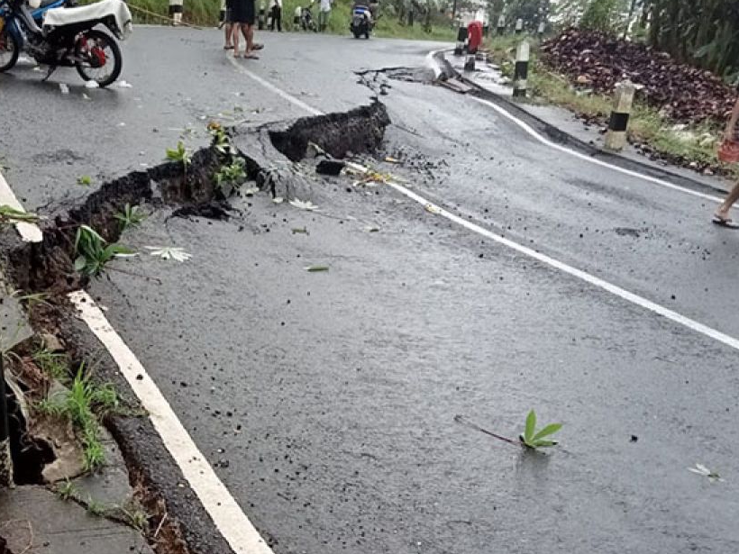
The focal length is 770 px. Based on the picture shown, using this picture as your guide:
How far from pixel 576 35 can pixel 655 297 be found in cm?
1488

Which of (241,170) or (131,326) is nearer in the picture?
(131,326)

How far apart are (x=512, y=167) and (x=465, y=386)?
572 cm

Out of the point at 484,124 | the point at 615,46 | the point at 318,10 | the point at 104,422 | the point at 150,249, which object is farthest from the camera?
the point at 318,10

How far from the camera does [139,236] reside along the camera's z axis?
535 centimetres

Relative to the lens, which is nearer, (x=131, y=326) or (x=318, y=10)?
(x=131, y=326)

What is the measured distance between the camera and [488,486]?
11.1 feet

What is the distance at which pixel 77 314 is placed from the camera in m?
4.06

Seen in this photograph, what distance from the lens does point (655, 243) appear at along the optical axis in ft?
23.1

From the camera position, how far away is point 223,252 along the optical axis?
547 centimetres

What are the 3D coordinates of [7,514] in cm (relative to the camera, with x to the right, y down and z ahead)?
(-122, 80, 259)

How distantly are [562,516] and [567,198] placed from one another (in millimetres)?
5511

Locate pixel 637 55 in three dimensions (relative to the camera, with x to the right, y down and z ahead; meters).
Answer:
(5.60, -4.64, 16.18)

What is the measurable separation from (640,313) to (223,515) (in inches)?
140

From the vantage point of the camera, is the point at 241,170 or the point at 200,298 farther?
the point at 241,170

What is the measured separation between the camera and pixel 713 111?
481 inches

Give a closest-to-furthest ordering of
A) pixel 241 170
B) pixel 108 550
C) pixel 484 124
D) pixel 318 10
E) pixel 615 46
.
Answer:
pixel 108 550 → pixel 241 170 → pixel 484 124 → pixel 615 46 → pixel 318 10

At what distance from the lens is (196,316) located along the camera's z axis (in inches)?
175

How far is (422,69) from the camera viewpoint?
54.4 feet

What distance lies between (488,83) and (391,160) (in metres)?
7.22

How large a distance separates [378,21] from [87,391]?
3814 centimetres

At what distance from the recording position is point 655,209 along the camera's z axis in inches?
324

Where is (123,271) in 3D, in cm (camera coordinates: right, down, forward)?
(-153, -3, 476)
